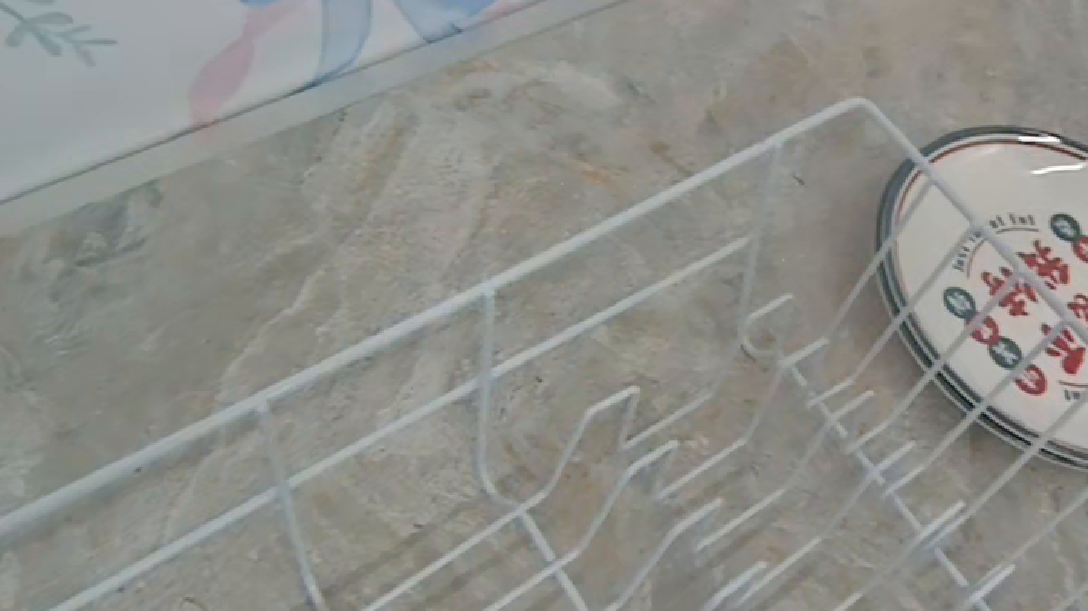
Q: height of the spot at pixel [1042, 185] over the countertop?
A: Its height is 17 mm.
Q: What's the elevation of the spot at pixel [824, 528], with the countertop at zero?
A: Its height is 0 mm.
